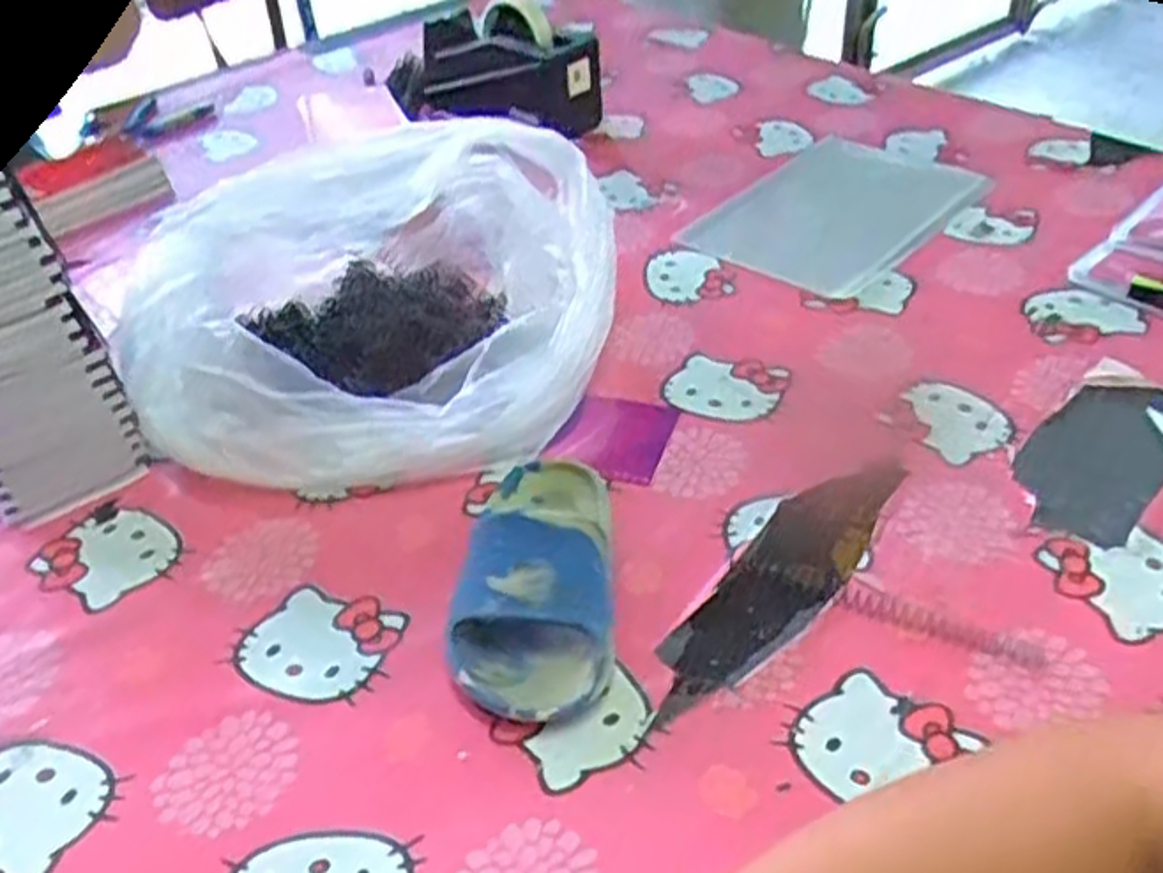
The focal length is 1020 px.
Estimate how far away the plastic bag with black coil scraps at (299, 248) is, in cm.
71.9
